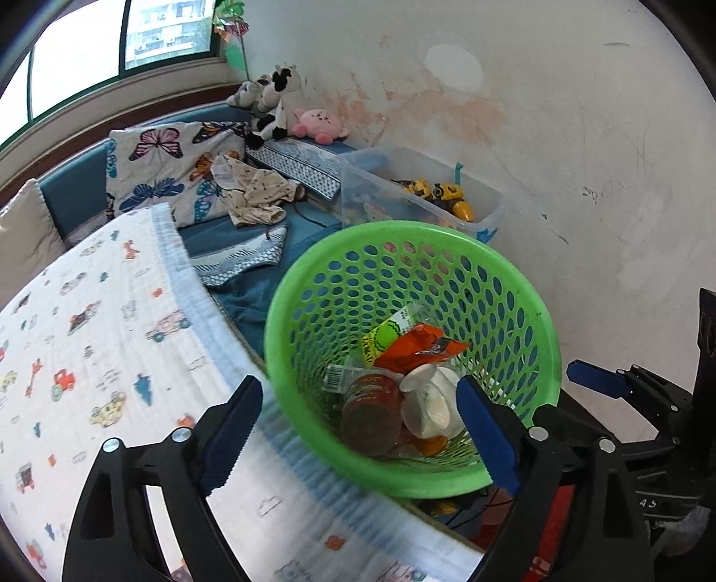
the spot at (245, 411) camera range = 93 millimeters
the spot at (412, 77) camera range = 649 millimeters
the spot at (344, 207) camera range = 780 millimeters
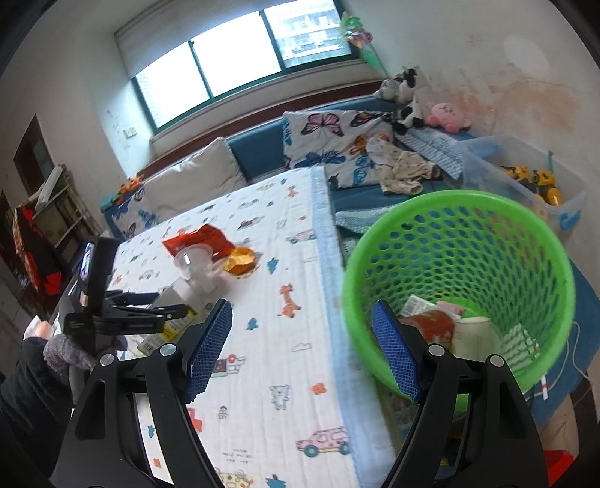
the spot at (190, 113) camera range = 1707 millimeters
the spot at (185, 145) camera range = 1470 millimeters
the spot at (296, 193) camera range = 487 millimeters
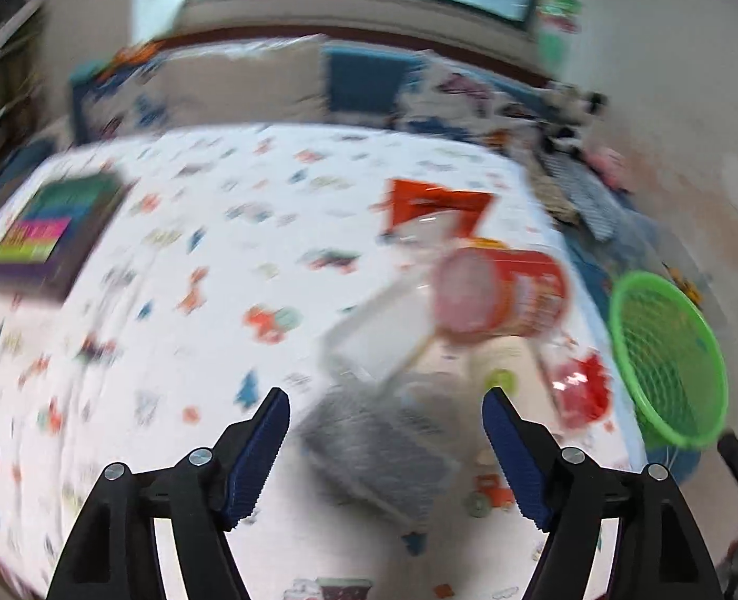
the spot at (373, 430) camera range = 160 millimeters
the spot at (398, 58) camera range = 954 millimeters
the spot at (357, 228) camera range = 350 millimeters
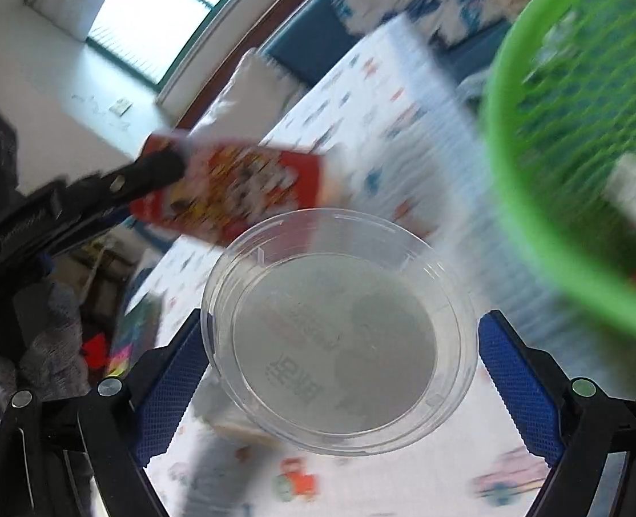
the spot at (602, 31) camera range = 164 millimeters
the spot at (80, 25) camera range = 1518 millimeters
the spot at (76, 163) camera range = 1596 millimeters
